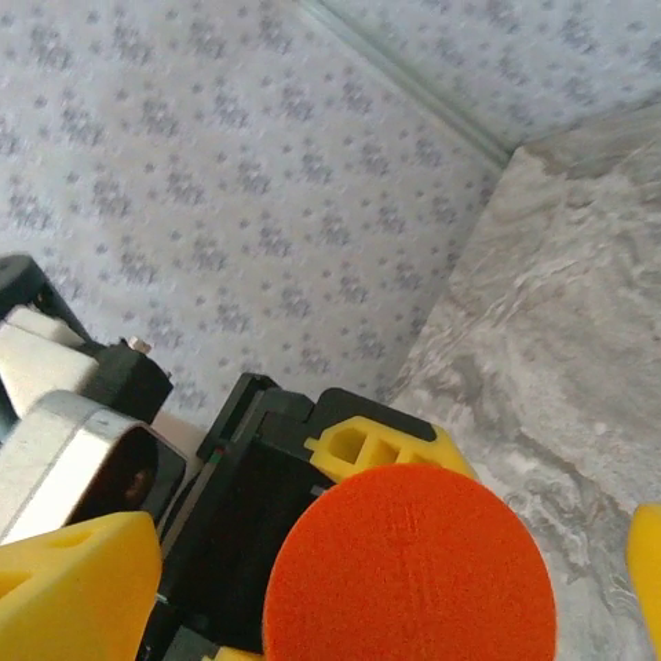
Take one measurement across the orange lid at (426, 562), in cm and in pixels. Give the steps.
True span ≈ 4.4 cm
Edges: (276, 562), (543, 562)
Span in pixels = 543 - 276 = 267 px
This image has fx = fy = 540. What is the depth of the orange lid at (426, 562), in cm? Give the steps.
Distance from the camera = focal length · true span / span in pixels = 540 · 4.4 / 267 = 8.9 cm
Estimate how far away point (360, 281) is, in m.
0.780
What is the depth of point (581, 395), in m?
0.452
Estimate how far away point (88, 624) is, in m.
0.074
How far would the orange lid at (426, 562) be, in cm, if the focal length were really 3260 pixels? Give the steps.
Distance from the camera = focal length · true span / span in pixels = 3260 · 4.4 / 267 = 53.7 cm
